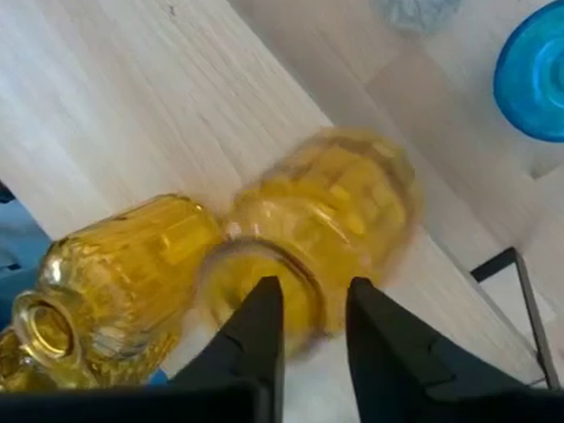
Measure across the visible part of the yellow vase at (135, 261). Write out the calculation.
Real span ≈ 10.5 cm
Opposite edges: (57, 381), (178, 196)
Apparent span = √((178 - 57)² + (381 - 196)²) = 221 px
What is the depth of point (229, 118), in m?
0.222
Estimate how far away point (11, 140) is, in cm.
28.0
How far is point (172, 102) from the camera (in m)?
0.231
